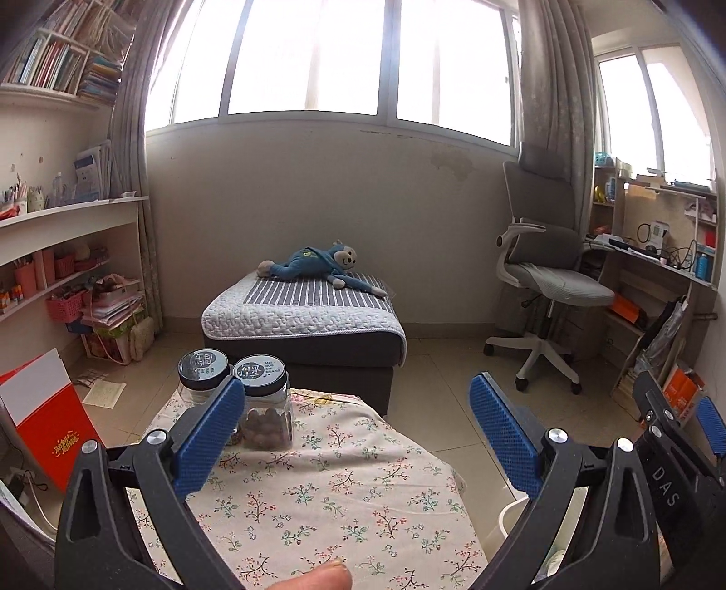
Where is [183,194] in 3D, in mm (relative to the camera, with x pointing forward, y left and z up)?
(1088, 835, 507)

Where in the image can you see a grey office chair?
[544, 272]

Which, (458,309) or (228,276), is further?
(458,309)

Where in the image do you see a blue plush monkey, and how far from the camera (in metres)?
(313, 266), 0.997 metres

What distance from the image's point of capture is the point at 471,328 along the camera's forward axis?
4.914 feet

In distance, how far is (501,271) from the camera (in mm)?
1233

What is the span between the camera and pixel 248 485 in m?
0.362

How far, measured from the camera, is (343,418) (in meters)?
0.535

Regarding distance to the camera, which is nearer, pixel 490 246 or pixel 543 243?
pixel 543 243

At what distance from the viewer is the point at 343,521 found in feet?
1.058

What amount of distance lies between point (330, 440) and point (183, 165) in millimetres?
1326

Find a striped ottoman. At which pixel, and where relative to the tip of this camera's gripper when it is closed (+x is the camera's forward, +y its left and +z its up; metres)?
(301,317), offset (0.595, 0.146, -0.011)

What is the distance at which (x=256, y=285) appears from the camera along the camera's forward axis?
91.6 cm

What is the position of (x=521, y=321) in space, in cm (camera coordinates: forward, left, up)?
(139.3, -92.7, -11.9)

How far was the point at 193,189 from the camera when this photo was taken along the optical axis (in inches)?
42.85

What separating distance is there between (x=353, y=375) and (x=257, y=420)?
38.7cm

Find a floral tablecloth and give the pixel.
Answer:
[317,494]

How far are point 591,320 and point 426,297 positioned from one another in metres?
1.000

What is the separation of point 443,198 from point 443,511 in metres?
1.263

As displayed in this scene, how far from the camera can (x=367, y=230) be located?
1266 mm

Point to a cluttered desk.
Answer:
(657, 272)

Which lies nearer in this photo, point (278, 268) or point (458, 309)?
point (278, 268)
